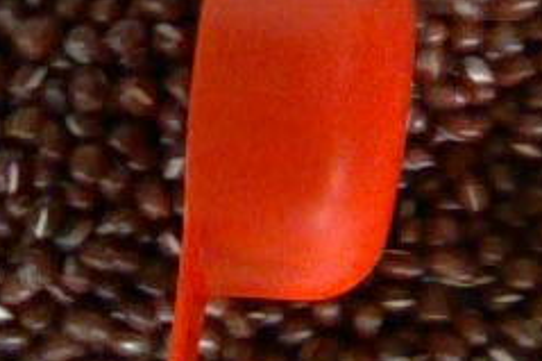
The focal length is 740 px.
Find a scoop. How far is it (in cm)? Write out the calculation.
Position in the image: (307, 28)
Opposite edges: (186, 180), (393, 202)
Span in pixels = √((393 - 186)² + (202 - 180)²) = 208 px
Actual span ≈ 3.0 cm
Depth = focal length · actual span / span in pixels = 740 · 3.0 / 208 = 10.7 cm
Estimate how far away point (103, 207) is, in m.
0.13
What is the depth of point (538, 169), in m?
0.13
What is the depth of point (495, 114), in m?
0.13
